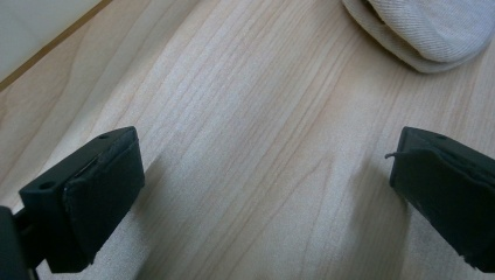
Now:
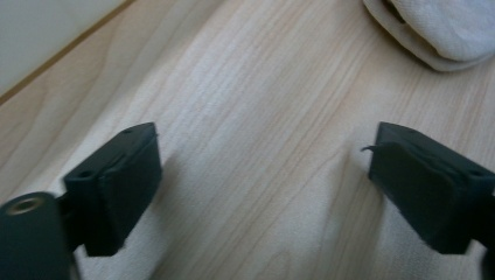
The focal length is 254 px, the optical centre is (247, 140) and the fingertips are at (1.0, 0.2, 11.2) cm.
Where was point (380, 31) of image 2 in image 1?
[361, 32]
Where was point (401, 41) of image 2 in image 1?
[382, 42]
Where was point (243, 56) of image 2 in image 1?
[217, 64]
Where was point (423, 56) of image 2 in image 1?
[406, 58]
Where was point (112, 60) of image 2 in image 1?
[77, 74]
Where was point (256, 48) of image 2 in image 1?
[230, 55]
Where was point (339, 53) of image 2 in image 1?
[318, 57]
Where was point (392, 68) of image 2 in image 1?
[374, 71]
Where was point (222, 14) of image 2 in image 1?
[194, 20]
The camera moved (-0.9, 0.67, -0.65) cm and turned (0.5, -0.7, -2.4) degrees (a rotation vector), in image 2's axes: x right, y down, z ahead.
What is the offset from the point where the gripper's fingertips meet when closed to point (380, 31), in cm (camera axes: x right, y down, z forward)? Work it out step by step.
Same point in image 1: (361, 32)
Lens distortion: small
With the camera's turn undone = (361, 32) rotated by (-0.5, 0.7, 2.4) degrees = (369, 39)
Parallax in x = 369 - 380 = -11 px
Pixels from centre = 369 - 247 = 122 px
Depth = (focal length * move right - pixels from centre * move ahead) / parallax = (254 * (-0.9) - 122 * (-0.65)) / (-11) = (-228.6 - (-79.3)) / (-11) = -149.3 / (-11) = 13.6 cm
Right of the camera = (x - centre x) * depth / focal length = (380 - 247) * 13.6 / 254 = 7.1 cm
Down from the camera = (y - centre y) * depth / focal length = (31 - 140) * 13.6 / 254 = -5.8 cm
From the fingertips = (right, down, depth) - fingertips = (7.1, -5.8, 13.6) - (1.0, 0.2, 11.2) = (6.1, -6.0, 2.4) cm
Between the fingers? no
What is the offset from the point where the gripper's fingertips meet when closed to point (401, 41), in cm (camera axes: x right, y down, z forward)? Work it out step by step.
Same point in image 1: (382, 42)
Lens distortion: small
With the camera's turn undone = (382, 42) rotated by (-0.5, 0.7, 2.4) degrees = (390, 50)
Parallax in x = 390 - 401 = -11 px
Pixels from centre = 390 - 247 = 143 px
Depth = (focal length * move right - pixels from centre * move ahead) / parallax = (254 * (-0.9) - 143 * (-0.65)) / (-11) = (-228.6 - (-92.95)) / (-11) = -135.65 / (-11) = 12.3 cm
Right of the camera = (x - centre x) * depth / focal length = (401 - 247) * 12.3 / 254 = 7.5 cm
Down from the camera = (y - centre y) * depth / focal length = (41 - 140) * 12.3 / 254 = -4.8 cm
From the fingertips = (right, down, depth) - fingertips = (7.5, -4.8, 12.3) - (1.0, 0.2, 11.2) = (6.5, -5.0, 1.1) cm
Between the fingers? no
